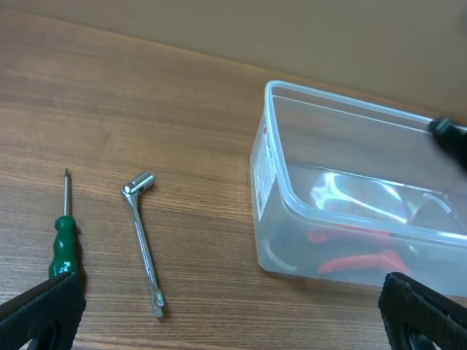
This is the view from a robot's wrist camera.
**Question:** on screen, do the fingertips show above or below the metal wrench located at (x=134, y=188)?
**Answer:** Below.

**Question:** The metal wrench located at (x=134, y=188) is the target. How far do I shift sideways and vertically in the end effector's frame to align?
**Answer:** 9.3 cm to the left / 6.8 cm down.

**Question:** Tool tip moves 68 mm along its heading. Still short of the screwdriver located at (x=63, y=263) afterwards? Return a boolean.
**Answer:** True

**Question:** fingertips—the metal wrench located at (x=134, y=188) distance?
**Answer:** 22.2 cm.

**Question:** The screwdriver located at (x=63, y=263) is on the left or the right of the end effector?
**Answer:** Left.

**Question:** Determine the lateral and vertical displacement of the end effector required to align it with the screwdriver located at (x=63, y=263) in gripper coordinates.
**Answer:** 11.9 cm to the left / 8.1 cm down.

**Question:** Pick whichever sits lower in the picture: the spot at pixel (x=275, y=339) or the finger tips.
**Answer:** The spot at pixel (x=275, y=339).

